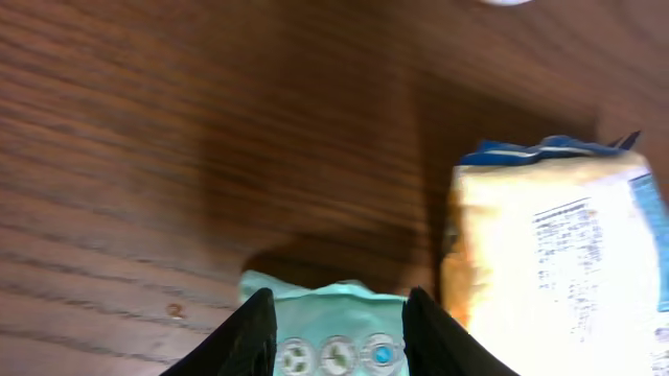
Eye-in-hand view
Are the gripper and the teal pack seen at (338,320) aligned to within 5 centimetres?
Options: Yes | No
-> Yes
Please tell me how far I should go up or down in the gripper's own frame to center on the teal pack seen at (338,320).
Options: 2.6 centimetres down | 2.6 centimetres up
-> 2.6 centimetres down
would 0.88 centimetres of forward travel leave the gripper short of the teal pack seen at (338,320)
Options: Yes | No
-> Yes
